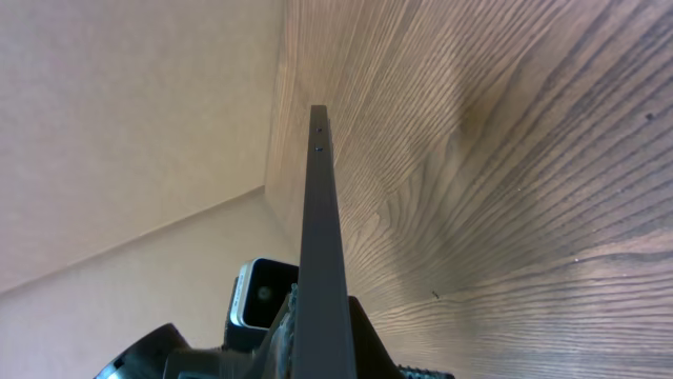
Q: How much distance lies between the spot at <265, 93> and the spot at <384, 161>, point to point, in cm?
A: Looks like 26.0 centimeters.
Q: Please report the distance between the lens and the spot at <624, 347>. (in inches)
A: Depth: 9.1 inches.
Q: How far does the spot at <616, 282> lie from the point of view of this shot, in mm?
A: Depth: 215 millimeters.
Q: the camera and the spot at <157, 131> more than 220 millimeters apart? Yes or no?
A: Yes
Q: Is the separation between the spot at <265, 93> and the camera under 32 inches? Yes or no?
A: Yes
